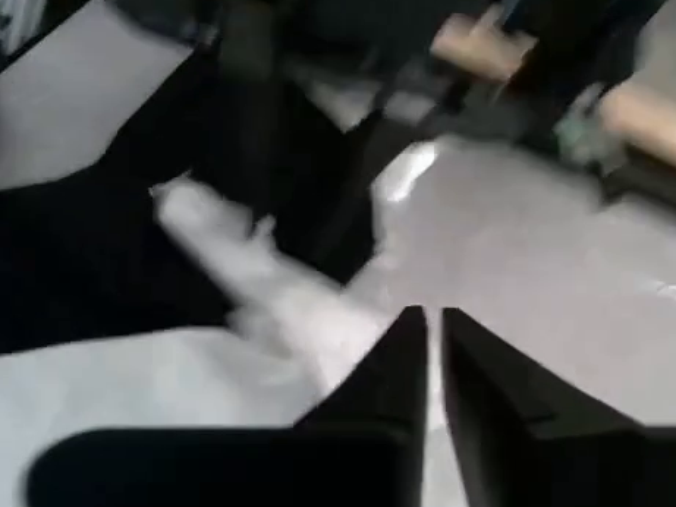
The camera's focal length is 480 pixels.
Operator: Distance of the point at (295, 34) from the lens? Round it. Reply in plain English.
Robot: It's 20 cm away.
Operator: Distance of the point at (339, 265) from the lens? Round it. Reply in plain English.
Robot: It's 29 cm away.
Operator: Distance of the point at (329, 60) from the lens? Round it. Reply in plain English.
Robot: It's 21 cm away.
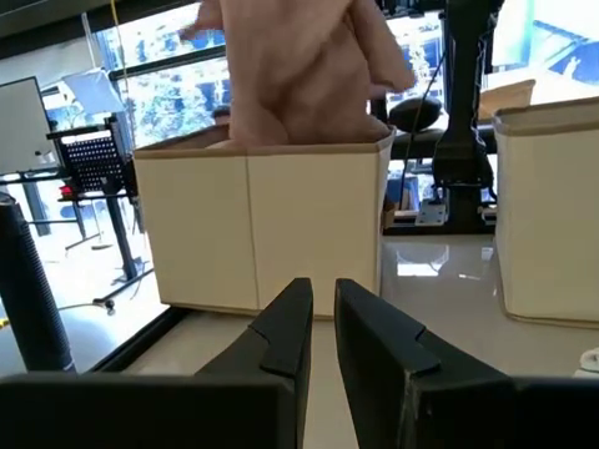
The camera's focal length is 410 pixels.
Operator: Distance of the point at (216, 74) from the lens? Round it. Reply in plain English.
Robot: It's 326 cm away.
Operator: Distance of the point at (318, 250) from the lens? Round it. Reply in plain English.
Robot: It's 48 cm away.
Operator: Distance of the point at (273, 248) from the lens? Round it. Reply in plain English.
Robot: It's 49 cm away.
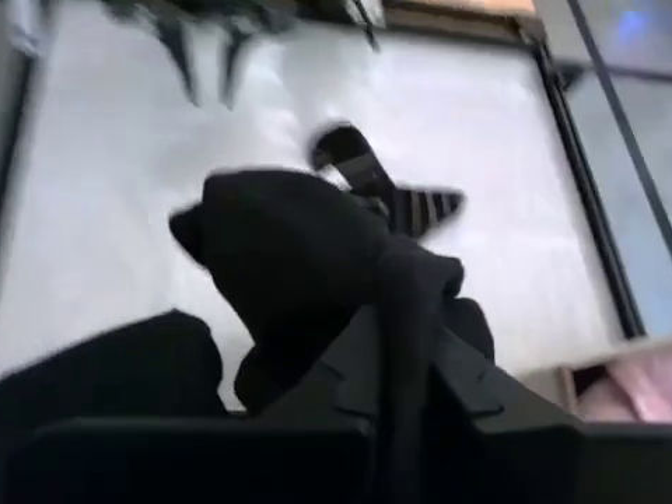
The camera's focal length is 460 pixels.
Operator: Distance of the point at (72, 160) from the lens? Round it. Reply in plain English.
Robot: It's 51 cm away.
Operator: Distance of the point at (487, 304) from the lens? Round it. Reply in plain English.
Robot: It's 54 cm away.
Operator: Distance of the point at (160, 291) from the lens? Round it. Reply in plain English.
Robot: It's 47 cm away.
